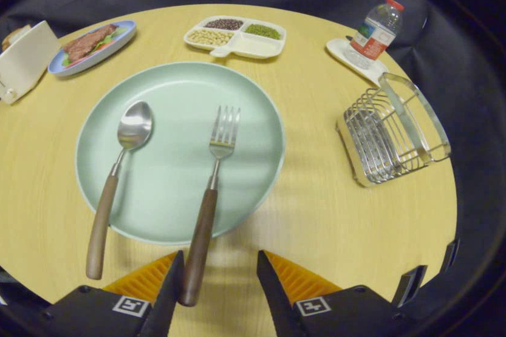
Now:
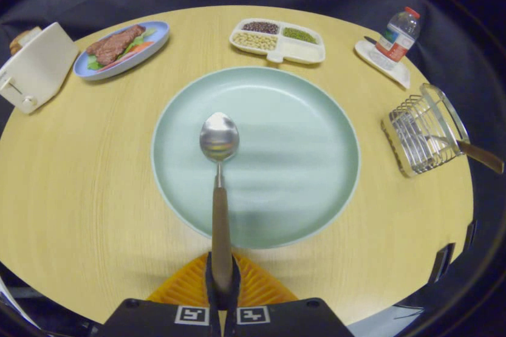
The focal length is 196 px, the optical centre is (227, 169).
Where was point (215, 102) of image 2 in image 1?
[148, 96]
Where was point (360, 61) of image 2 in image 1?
[330, 59]
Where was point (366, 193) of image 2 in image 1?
[298, 200]
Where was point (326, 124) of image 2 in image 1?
[257, 119]
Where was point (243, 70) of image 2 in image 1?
[180, 65]
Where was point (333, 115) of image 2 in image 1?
[266, 109]
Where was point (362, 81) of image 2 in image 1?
[325, 77]
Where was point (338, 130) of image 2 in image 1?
[269, 127]
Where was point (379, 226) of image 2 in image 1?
[314, 240]
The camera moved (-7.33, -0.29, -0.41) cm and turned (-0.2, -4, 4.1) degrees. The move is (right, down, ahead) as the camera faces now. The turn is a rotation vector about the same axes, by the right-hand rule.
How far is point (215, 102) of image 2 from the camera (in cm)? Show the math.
In image 1: (148, 96)
Lens distortion: too large to triangulate
Depth by eye: about 21.5 cm
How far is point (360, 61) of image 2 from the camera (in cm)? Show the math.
In image 1: (330, 59)
Lens distortion: too large to triangulate
Depth by eye: about 26.0 cm
